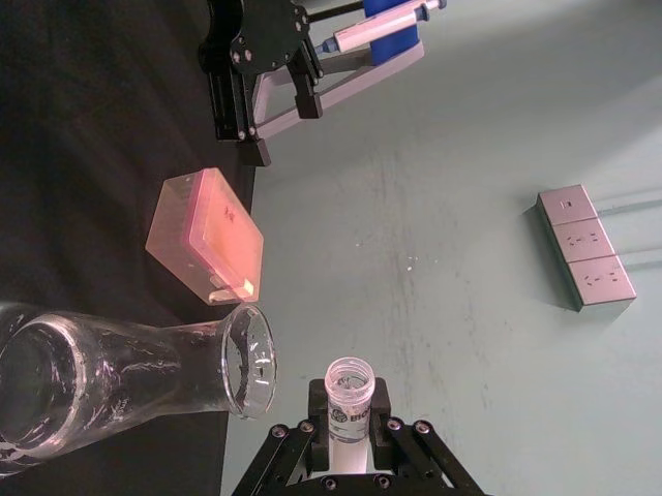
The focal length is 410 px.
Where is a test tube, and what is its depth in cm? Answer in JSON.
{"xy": [350, 376], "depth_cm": 15.0}
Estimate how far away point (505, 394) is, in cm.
67.9
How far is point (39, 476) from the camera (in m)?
0.22
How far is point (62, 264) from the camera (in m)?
0.25
